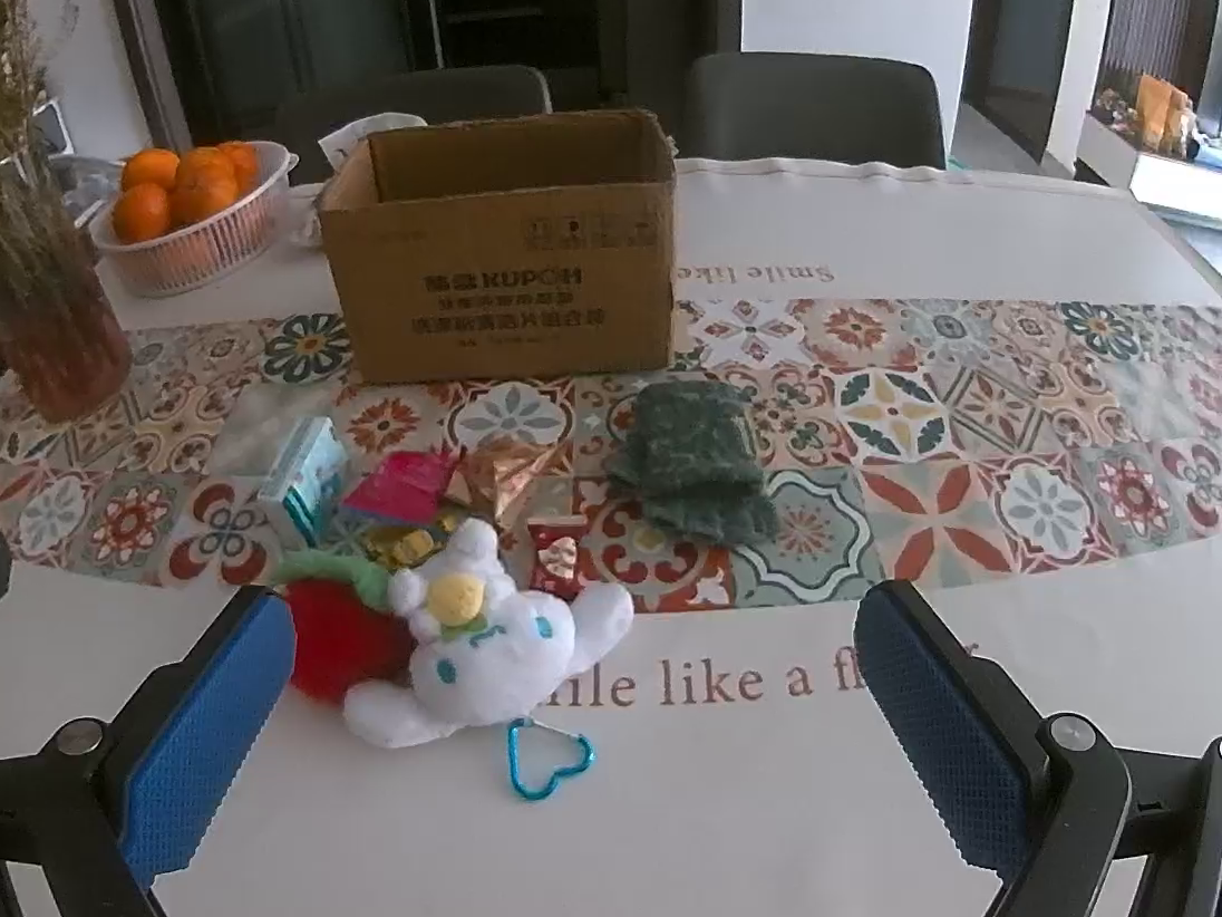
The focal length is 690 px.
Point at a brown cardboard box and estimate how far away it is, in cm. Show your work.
Position in the image: (484, 248)
Opposite edges: (329, 259), (672, 236)
Apparent size = √((672 − 329)² + (259 − 236)²) = 344 px
True size ≈ 22.7 cm
Depth = focal length × true size ÷ apparent size = 690 × 22.7 ÷ 344 = 45.5 cm
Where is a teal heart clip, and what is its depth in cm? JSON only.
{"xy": [564, 772], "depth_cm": 29.6}
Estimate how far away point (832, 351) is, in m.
0.513
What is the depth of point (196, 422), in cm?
50.1
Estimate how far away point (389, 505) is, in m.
0.391
